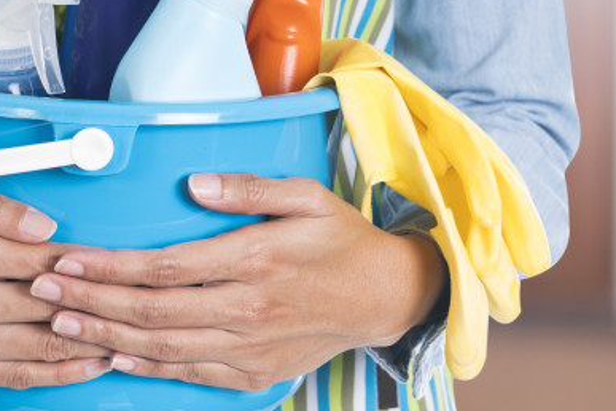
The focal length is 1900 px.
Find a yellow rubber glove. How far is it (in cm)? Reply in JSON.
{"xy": [441, 187], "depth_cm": 102.5}
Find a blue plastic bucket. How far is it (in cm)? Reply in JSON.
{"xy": [81, 207], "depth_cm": 90.8}
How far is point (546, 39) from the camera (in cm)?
121.1
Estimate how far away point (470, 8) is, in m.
1.19
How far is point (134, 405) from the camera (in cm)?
95.4
